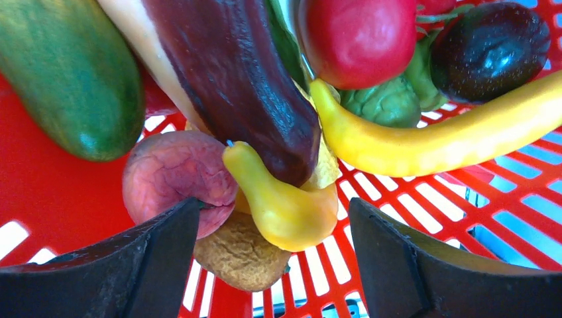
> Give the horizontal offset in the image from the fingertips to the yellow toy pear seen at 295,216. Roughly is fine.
Should be 0.01 m to the right.
